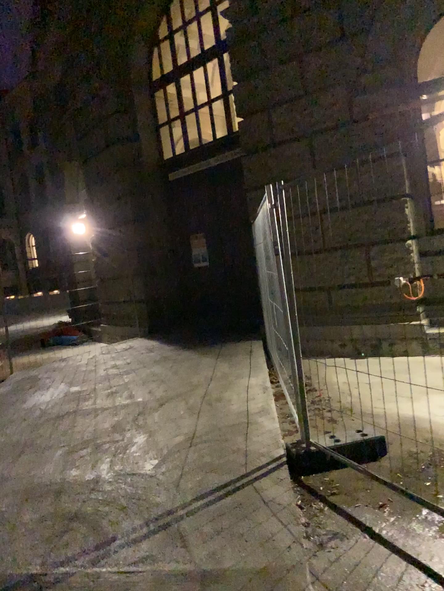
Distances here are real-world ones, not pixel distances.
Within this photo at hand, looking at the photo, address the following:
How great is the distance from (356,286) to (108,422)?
273cm

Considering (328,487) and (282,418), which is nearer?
(328,487)

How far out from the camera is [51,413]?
4.97 meters

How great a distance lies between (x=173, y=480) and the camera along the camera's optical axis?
3207 mm

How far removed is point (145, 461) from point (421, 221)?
97.8 inches

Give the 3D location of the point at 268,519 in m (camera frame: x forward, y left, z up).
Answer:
(2.68, -0.26, -1.25)

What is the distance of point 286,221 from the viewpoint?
335 centimetres

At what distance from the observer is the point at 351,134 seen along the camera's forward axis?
2.63 m

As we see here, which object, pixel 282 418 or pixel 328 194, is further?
pixel 282 418

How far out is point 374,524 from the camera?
258cm

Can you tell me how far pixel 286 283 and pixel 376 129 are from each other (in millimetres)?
1327

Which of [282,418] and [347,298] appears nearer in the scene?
[347,298]

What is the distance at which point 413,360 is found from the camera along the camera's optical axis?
2.38m

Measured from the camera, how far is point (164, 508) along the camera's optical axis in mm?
2885

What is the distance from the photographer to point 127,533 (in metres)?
2.67

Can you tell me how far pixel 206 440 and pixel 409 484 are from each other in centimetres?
157

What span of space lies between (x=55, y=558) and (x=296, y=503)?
1.32 meters

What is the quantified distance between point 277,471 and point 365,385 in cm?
88

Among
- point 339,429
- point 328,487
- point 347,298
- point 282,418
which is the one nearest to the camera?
point 347,298

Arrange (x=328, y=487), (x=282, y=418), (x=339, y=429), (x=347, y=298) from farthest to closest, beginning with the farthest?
(x=282, y=418), (x=339, y=429), (x=328, y=487), (x=347, y=298)

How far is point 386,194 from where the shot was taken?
243cm

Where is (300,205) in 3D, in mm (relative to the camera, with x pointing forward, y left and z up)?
(3207, -518, 544)

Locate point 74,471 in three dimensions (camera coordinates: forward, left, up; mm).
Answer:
(3521, 1049, -1301)
